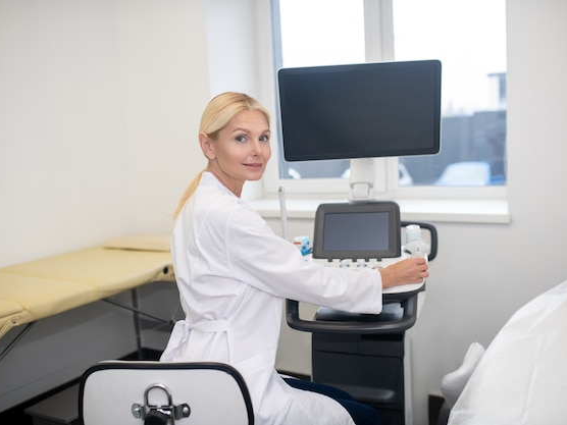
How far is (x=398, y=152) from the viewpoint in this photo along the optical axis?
6.17ft

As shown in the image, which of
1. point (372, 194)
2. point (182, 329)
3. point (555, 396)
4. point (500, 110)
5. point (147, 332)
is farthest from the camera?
point (147, 332)

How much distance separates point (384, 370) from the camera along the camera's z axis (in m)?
1.77

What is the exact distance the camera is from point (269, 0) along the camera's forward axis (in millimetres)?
2943

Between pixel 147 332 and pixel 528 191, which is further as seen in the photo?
pixel 147 332

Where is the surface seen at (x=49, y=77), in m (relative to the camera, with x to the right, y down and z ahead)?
(-1.04, -0.60, 2.65)

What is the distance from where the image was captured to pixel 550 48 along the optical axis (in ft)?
6.56

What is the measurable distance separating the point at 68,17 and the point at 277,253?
1.93 m

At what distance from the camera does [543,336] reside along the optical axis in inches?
56.9

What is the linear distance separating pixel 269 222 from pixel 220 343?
137cm

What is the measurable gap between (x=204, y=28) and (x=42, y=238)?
118cm

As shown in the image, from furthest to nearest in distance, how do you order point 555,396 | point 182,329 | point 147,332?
point 147,332 → point 182,329 → point 555,396

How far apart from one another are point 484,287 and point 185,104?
1.56 m

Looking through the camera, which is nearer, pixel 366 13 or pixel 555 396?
pixel 555 396

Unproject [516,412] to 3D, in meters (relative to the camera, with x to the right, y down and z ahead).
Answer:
(0.46, 0.39, 1.16)

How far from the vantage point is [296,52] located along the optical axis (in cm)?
295

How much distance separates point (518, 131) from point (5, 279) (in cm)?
194

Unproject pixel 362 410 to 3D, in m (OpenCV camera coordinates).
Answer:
(0.20, 0.51, 1.51)

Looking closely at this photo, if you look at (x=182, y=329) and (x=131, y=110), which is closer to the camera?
(x=182, y=329)

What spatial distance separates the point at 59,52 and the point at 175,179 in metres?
0.77

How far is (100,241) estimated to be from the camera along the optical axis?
114 inches

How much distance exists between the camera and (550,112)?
6.68 feet

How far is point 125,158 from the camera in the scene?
3.00 metres
